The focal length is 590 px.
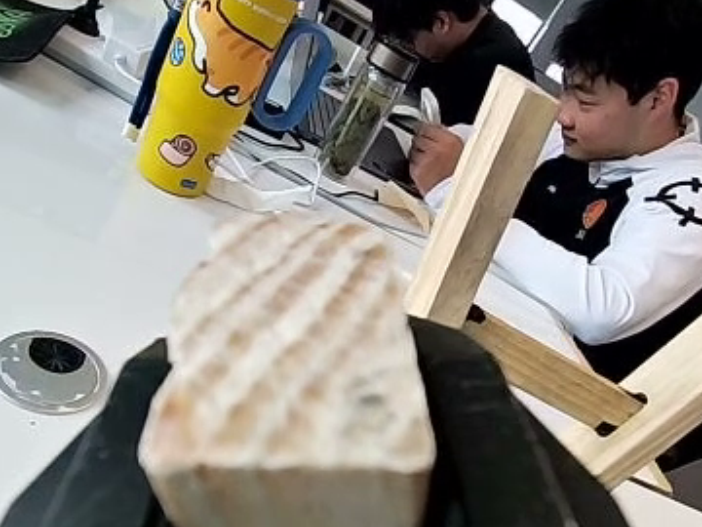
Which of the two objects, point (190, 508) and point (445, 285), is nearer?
point (190, 508)

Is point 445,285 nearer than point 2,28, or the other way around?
point 445,285

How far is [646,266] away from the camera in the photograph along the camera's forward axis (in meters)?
0.843

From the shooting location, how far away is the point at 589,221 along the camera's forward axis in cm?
101.9

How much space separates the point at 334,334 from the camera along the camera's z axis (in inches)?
2.64

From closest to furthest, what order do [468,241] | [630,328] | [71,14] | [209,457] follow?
[209,457], [468,241], [71,14], [630,328]

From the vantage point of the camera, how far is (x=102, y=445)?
0.200 feet

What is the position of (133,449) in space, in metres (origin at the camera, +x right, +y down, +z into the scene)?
(-0.023, 0.020, 0.061)

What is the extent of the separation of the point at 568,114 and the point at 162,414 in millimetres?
1046

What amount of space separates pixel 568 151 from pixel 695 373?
81.0cm

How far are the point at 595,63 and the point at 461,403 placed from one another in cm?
99.1

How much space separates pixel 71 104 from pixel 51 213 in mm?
209

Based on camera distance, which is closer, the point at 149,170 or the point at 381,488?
the point at 381,488

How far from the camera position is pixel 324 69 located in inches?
21.33

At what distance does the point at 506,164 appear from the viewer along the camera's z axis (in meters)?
0.236

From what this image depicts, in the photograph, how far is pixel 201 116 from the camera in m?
0.499

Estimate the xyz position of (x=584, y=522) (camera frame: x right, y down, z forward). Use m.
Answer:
(0.022, 0.025, 0.058)

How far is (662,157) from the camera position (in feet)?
3.219

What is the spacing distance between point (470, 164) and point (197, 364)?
0.687 ft

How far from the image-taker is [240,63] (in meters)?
0.484

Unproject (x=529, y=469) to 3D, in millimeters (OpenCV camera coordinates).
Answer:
(18, 21, 60)

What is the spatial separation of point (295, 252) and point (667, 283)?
88.4cm

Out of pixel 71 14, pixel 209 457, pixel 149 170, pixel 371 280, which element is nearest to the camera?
pixel 209 457
